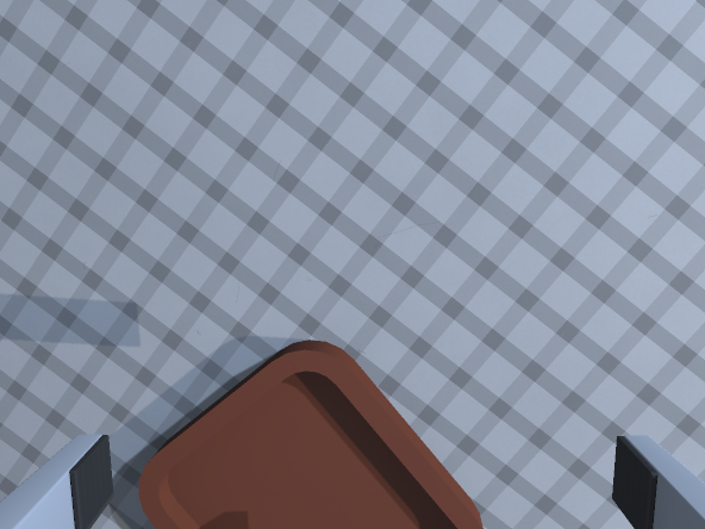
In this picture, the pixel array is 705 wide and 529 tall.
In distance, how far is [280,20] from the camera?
0.639 feet

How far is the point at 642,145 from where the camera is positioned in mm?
193

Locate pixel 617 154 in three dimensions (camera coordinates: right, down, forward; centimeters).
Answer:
(8.3, -3.4, 19.4)

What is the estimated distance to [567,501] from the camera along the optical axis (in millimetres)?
213

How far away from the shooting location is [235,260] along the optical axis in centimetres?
20.8

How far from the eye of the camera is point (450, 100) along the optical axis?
195mm

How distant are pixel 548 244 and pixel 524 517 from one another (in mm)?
96

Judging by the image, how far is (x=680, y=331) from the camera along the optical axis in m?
0.201

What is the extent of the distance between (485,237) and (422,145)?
0.036 meters

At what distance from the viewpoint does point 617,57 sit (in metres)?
0.190

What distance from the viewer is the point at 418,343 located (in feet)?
0.682

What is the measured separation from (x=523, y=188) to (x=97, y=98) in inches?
5.57

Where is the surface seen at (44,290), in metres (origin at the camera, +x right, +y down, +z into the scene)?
(-0.107, 0.009, 0.214)

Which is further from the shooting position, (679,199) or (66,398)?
(66,398)

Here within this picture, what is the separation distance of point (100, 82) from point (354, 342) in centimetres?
11.9

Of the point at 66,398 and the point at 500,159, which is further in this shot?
the point at 66,398
